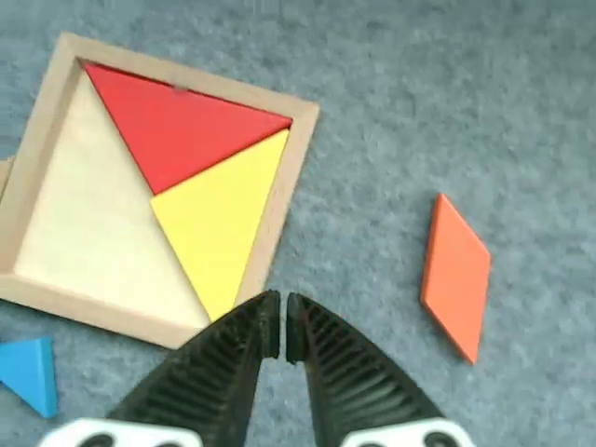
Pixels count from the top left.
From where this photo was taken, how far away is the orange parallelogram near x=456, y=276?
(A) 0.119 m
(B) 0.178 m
(B) 0.178 m
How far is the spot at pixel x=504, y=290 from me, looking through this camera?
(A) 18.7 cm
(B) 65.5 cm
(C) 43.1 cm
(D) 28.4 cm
(A) 18.7 cm
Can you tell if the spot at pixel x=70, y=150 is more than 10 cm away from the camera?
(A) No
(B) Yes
(B) Yes
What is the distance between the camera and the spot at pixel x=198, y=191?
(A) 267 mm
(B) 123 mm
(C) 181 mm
(C) 181 mm
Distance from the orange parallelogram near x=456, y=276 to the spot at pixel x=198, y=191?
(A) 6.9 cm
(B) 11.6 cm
(B) 11.6 cm
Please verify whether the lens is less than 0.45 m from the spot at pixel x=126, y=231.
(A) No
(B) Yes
(B) Yes
